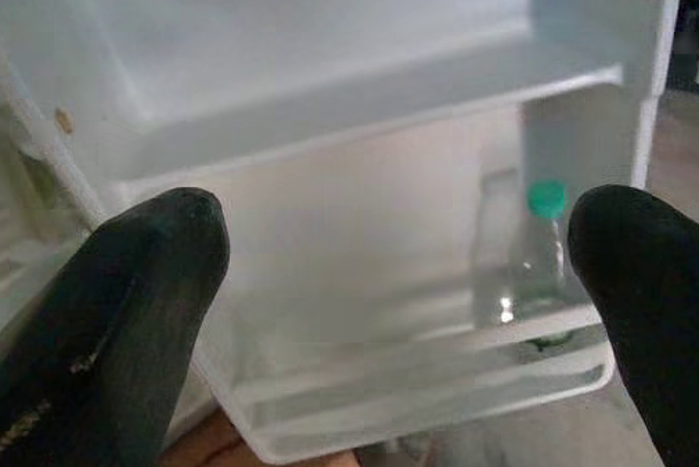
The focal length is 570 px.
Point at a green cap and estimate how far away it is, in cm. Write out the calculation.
Location: (547, 194)
Opposite edges: (546, 180), (546, 218)
Span in the image = 218 − 180 = 38 px
True span ≈ 2.9 cm
Depth = focal length × true span ÷ span in the image = 570 × 2.9 ÷ 38 = 43.5 cm
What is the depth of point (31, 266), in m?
0.542
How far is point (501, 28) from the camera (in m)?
0.380
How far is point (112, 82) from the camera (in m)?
0.351
